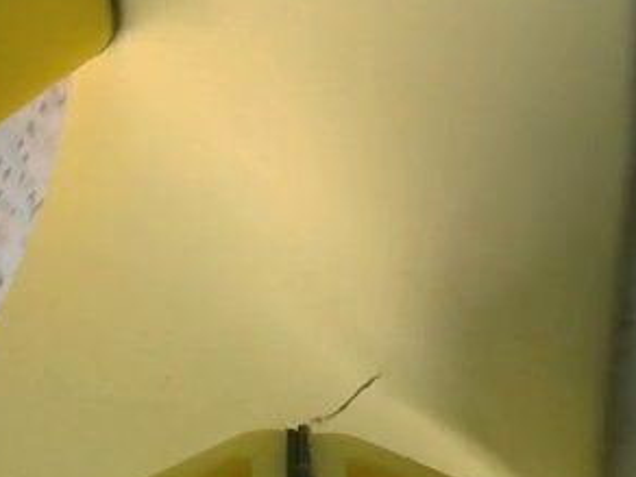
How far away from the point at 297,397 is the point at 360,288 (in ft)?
0.076

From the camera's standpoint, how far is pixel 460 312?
0.101 metres

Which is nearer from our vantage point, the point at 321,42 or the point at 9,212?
the point at 321,42

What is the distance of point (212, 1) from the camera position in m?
0.113

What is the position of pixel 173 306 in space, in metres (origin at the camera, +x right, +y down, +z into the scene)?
(-0.024, 0.011, 0.139)

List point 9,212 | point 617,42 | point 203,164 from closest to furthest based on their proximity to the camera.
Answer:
point 617,42
point 203,164
point 9,212

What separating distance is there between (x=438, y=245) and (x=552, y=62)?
26mm

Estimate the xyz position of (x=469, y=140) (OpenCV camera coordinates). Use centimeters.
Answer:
(1.6, -1.1, 9.3)

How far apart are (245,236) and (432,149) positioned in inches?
1.43

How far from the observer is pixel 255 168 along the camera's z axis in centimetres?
11.7

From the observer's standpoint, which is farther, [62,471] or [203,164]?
[62,471]

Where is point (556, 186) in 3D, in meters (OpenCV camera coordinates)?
(0.024, -0.005, 0.088)

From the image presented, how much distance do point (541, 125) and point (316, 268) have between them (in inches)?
1.53

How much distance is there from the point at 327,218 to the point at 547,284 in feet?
0.100

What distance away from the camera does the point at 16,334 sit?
0.180 meters

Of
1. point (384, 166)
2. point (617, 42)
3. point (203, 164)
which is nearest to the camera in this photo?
point (617, 42)

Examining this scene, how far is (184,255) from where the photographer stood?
13.4 centimetres

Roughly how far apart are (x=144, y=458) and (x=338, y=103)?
8.4 centimetres

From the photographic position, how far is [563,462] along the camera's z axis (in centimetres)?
9.8

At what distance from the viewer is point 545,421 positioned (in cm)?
9.7

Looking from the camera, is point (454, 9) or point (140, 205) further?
point (140, 205)

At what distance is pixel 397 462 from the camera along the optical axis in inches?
3.29

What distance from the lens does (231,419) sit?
0.137m
